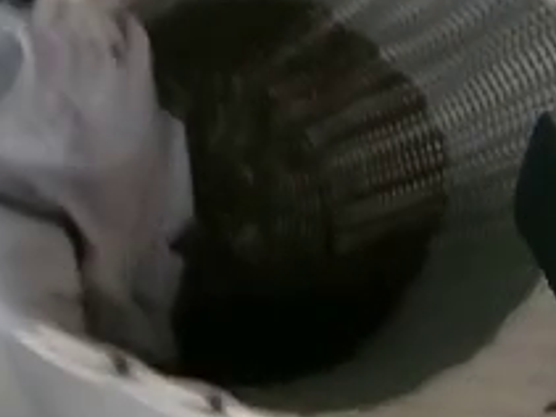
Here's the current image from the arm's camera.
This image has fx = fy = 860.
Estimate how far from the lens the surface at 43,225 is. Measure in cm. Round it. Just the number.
34
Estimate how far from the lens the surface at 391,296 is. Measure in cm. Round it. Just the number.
73
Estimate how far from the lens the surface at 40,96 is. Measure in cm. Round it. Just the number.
28
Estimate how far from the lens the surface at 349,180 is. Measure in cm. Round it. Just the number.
86
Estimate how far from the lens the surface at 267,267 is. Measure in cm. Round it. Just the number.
85
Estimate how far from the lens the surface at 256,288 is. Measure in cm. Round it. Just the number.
85
